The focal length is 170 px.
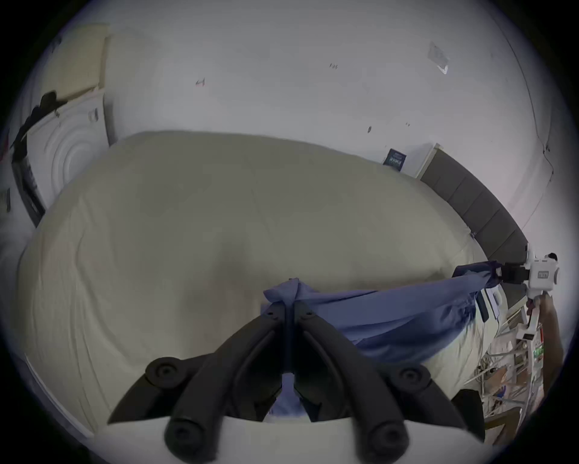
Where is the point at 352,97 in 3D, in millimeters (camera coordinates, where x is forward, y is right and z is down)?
(702, 343, -737)

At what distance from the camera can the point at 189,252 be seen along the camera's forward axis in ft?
0.830

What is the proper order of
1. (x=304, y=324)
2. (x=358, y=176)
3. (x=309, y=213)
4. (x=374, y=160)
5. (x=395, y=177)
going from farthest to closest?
(x=374, y=160), (x=395, y=177), (x=358, y=176), (x=309, y=213), (x=304, y=324)

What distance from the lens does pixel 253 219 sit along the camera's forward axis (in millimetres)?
339

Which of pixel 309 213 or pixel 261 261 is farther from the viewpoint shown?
pixel 309 213

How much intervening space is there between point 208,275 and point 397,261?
0.401 metres

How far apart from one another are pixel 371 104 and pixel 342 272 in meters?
0.989

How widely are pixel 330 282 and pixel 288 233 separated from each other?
0.407 ft

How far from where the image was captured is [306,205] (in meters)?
0.415

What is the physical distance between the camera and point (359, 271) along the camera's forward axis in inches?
12.25

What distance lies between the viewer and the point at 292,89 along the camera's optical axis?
0.665 metres

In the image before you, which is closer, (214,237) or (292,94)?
(214,237)

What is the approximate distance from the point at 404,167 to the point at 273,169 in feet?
3.640

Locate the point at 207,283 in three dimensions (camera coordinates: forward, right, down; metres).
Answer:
(0.229, -0.122, 0.076)

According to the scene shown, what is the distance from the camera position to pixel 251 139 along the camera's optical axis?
27.26 inches

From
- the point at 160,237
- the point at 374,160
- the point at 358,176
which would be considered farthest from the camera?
the point at 374,160

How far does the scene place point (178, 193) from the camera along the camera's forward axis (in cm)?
34.3

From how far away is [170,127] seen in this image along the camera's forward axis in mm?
692

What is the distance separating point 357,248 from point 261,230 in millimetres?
205

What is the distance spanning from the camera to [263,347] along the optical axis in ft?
0.215

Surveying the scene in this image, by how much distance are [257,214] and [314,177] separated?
0.894 feet

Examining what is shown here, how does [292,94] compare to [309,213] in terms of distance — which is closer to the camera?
[309,213]

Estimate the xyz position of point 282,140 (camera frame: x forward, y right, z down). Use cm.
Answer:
(76.8, -3.7, -45.7)
